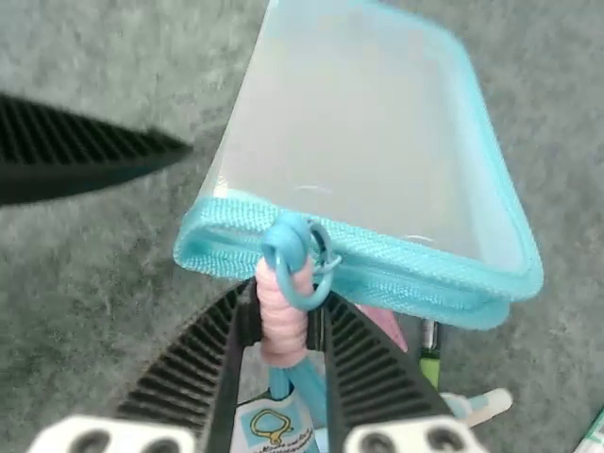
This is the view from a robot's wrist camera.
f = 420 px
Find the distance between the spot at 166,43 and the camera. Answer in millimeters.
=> roughly 265mm
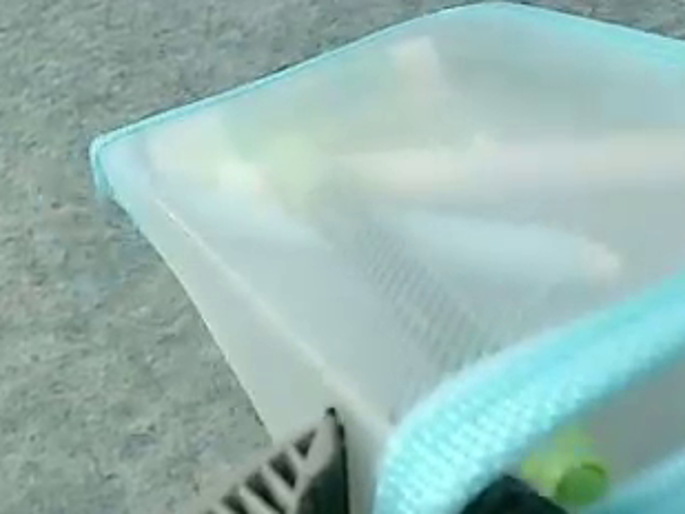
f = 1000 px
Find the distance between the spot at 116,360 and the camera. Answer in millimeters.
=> roughly 262mm
